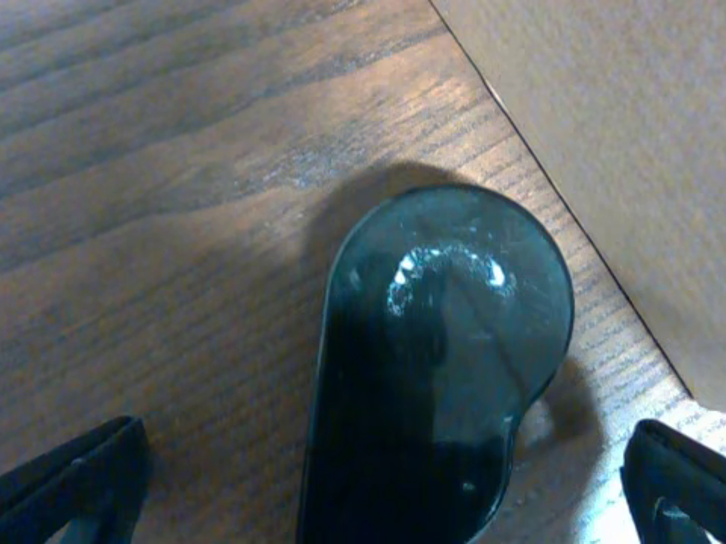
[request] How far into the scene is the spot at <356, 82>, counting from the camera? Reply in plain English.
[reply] The spot at <356, 82> appears at a camera distance of 114 millimeters.
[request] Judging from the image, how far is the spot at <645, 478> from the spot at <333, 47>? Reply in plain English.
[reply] The distance separating the spot at <645, 478> and the spot at <333, 47> is roughly 111 millimeters.
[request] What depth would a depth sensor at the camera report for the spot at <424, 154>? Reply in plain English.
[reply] From the viewpoint of this photo, the spot at <424, 154> is 112 millimeters away.
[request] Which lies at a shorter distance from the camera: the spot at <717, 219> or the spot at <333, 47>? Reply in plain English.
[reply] Between the spot at <333, 47> and the spot at <717, 219>, the nearer to the camera turns out to be the spot at <717, 219>.
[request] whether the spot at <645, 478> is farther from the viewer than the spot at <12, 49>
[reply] no
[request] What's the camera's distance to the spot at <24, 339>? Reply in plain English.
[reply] From the lens, the spot at <24, 339> is about 104 millimeters away.
